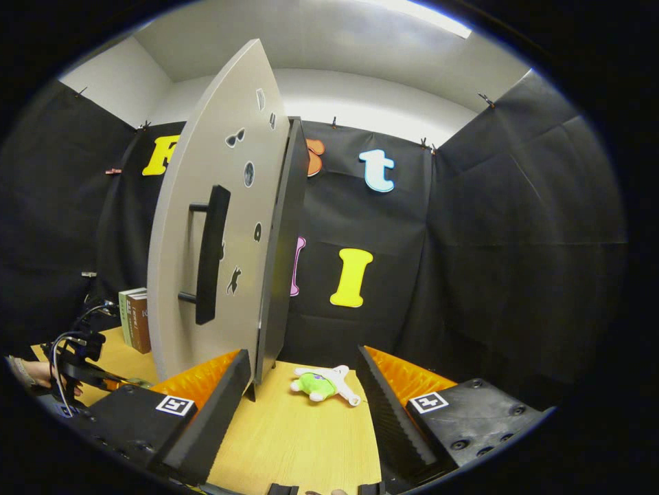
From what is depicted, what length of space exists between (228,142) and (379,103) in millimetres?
1447

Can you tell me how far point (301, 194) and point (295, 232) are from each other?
0.489 ft

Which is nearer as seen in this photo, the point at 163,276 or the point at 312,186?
the point at 163,276

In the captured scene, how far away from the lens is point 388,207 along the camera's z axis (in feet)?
3.56

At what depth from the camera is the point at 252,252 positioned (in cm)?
38.8

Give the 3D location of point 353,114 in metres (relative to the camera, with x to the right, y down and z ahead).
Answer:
(0.185, -0.944, 1.145)

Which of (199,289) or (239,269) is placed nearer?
(199,289)

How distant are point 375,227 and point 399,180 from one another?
34.0 cm

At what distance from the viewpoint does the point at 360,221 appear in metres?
1.06

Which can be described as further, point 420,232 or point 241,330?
point 420,232

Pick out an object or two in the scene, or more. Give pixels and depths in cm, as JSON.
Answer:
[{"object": "plush toy", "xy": [321, 383], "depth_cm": 57.8}, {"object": "door handle", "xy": [209, 254], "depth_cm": 17.3}]

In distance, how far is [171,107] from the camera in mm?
955

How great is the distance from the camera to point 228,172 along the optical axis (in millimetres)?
250

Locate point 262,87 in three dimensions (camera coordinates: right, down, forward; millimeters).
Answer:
(-106, -330, 282)

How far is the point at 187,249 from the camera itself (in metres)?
0.18

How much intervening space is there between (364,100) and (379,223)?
99.7 centimetres

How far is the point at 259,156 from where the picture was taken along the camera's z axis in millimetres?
349

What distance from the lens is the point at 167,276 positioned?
0.15 m
